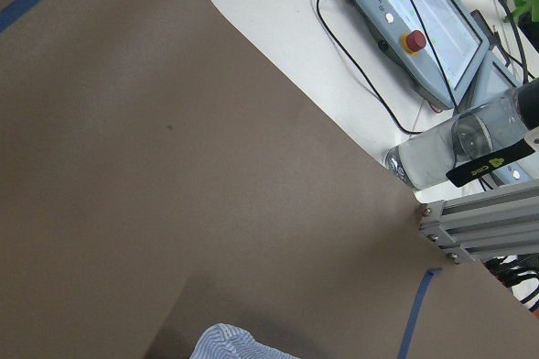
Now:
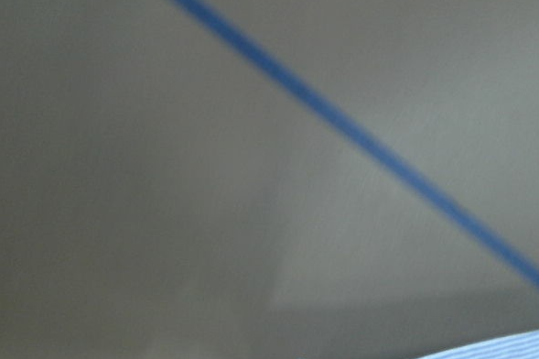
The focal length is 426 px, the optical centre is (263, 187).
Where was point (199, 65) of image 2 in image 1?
out of view
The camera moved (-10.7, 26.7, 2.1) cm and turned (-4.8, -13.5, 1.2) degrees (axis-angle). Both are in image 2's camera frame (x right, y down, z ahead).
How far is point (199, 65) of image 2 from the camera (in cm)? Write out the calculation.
In image 1: out of view, so can't triangulate
Depth by eye ≈ 20.1 cm
